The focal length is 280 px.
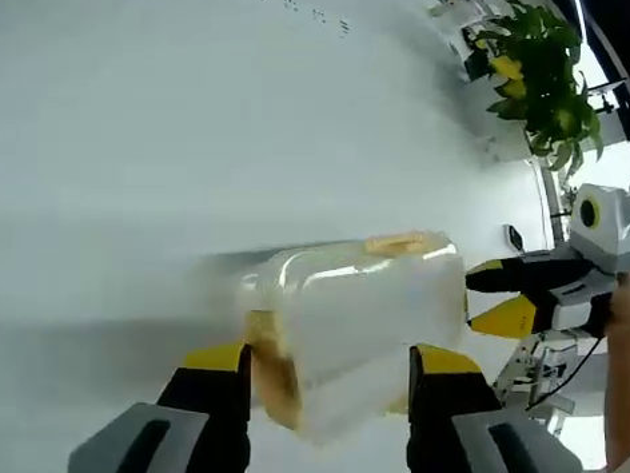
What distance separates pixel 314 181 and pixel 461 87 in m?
0.505

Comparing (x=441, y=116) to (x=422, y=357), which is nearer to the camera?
(x=422, y=357)

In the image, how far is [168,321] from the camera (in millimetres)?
154

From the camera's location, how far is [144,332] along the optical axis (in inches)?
5.66

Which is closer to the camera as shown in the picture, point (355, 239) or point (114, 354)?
point (114, 354)

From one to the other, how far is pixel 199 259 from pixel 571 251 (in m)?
0.318

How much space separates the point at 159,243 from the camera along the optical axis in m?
0.158

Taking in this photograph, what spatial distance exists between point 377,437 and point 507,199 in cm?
59.1

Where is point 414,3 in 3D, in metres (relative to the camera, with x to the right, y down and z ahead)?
(0.234, -0.561, 0.478)

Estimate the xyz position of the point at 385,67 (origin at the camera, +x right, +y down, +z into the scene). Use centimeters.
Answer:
(9.4, -22.9, 32.7)

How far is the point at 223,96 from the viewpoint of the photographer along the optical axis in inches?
7.59

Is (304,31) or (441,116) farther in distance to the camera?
(441,116)

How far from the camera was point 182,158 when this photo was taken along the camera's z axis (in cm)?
17.1

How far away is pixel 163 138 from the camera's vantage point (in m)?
0.164

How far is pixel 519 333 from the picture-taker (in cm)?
14.7

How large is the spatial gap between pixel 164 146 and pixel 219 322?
123 millimetres

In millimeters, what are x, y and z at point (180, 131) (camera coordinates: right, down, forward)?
(-95, -71, 172)

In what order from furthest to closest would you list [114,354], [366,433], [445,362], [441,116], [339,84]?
[441,116] > [339,84] > [366,433] > [114,354] > [445,362]

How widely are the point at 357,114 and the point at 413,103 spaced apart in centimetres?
13.4

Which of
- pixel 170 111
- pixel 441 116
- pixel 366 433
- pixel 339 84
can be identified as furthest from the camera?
pixel 441 116

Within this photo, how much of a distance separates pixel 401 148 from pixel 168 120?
25.3cm

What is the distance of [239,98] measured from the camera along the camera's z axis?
7.89 inches

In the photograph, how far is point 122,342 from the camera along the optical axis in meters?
0.134
